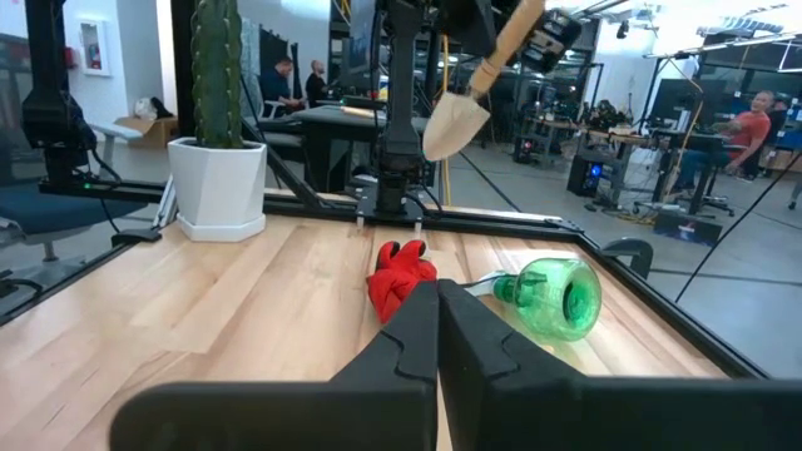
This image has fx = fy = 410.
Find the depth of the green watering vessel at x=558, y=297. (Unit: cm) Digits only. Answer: 41.7
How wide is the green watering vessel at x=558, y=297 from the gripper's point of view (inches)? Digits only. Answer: 4.7
